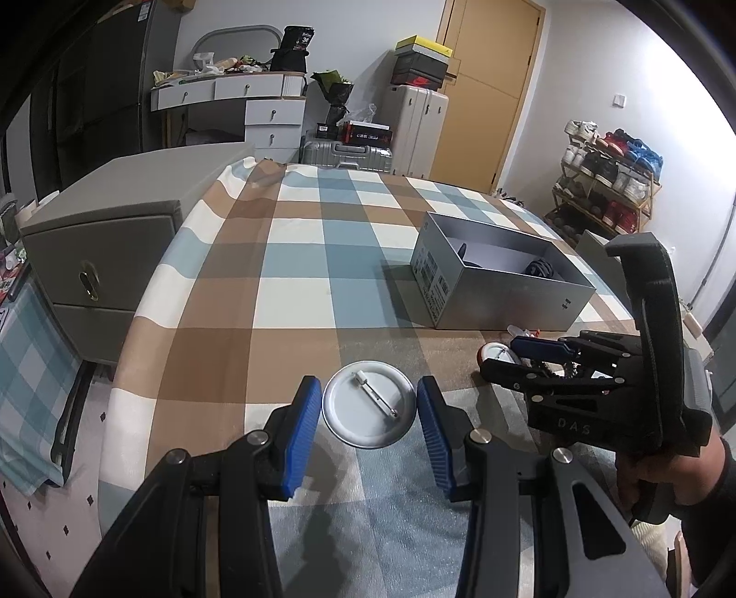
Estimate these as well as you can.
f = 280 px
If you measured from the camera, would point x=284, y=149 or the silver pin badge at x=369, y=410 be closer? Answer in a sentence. Comparing point x=284, y=149 with the silver pin badge at x=369, y=410, the nearer to the camera is the silver pin badge at x=369, y=410.
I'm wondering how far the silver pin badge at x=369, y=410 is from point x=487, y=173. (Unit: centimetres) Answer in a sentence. distance from point x=487, y=173 to the silver pin badge at x=369, y=410 is roughly 267.0 cm
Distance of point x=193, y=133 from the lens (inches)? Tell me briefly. In camera coordinates, point x=193, y=133 has a depth of 51.2 in.
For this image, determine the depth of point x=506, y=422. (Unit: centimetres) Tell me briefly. Point x=506, y=422 sits 17.6 cm from the camera.
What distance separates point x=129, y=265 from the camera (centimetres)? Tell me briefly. Point x=129, y=265 lies at roughly 27.4 cm from the camera.
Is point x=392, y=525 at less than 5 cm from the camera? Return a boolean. false
